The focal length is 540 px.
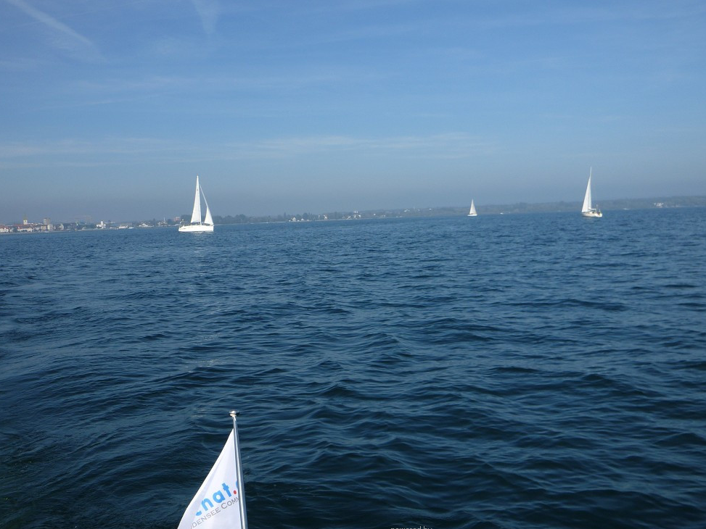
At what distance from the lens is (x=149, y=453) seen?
10.4 m

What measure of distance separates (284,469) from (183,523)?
13.4 ft

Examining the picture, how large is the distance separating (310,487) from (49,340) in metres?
16.0

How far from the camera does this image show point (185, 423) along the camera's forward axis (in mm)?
11949

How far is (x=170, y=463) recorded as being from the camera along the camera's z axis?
32.9ft

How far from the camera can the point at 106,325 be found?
23463mm

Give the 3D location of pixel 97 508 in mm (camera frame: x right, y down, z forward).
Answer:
(-4040, 3866, 8429)

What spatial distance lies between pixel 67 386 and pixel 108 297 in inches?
731

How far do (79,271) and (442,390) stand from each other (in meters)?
44.6

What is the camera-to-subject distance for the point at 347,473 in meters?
9.50

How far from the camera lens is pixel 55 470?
9676mm

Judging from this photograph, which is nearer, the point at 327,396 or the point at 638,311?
the point at 327,396

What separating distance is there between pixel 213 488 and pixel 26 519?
4.41m

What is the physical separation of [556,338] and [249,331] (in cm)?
1164

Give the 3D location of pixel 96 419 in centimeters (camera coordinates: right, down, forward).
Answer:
(-591, 360, 1231)

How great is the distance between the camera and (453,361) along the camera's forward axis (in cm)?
1623

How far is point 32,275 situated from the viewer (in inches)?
1799

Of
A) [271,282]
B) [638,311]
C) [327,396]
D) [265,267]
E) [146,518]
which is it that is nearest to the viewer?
[146,518]

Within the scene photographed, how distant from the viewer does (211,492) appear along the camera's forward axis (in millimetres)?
5774

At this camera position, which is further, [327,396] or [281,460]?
[327,396]

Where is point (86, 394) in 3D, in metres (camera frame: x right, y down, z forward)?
(-7.05, 3.46, 14.14)

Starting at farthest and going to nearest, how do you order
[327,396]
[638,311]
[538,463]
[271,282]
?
[271,282] > [638,311] > [327,396] > [538,463]

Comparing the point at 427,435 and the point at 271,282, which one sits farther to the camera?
the point at 271,282
